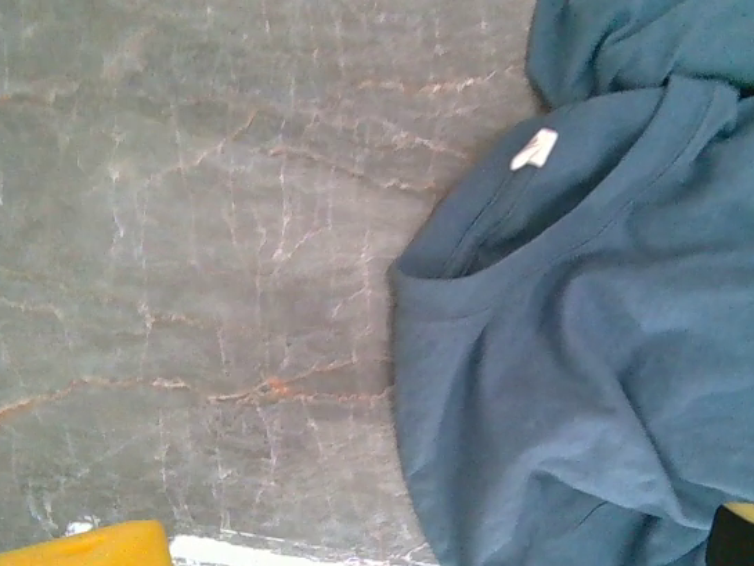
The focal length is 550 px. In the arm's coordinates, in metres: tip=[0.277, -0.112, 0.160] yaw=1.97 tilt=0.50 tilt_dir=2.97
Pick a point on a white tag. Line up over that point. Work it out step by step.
White tag: pixel (536, 148)
Going straight down, the gripper lands at: (342, 402)
Error right in the image ≈ 0.081 m
Error up in the image ≈ 0.106 m
Image right, in the arm's axes = (cos(yaw), sin(yaw)) = (cos(1.97), sin(1.97)) = (-0.389, 0.921)
Image up, in the arm's axes = (-sin(yaw), cos(yaw)) = (-0.921, -0.389)
Move = error right × image right + error up × image up = 0.081 × (-0.389, 0.921) + 0.106 × (-0.921, -0.389) = (-0.129, 0.033) m
Goal = tip + move = (0.277, -0.112) + (-0.129, 0.033) = (0.148, -0.079) m
Distance to move = √((-0.129)² + 0.033²) = 0.133 m
Lined up already (within 0.02 m)? 0.133 ≥ 0.02, so no
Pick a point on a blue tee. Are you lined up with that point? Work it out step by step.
Blue tee: pixel (644, 388)
Going straight down, the gripper lands at: (342, 402)
Error right in the image ≈ 0.137 m
Error up in the image ≈ 0.002 m
Image right, in the arm's axes = (cos(yaw), sin(yaw)) = (cos(1.97), sin(1.97)) = (-0.389, 0.921)
Image up, in the arm's axes = (-sin(yaw), cos(yaw)) = (-0.921, -0.389)
Move = error right × image right + error up × image up = 0.137 × (-0.389, 0.921) + 0.002 × (-0.921, -0.389) = (-0.055, 0.125) m
Goal = tip + move = (0.277, -0.112) + (-0.055, 0.125) = (0.222, 0.013) m
Distance to move = √((-0.055)² + 0.125²) = 0.137 m
Lined up (within 0.02 m)? 0.137 ≥ 0.02, so no
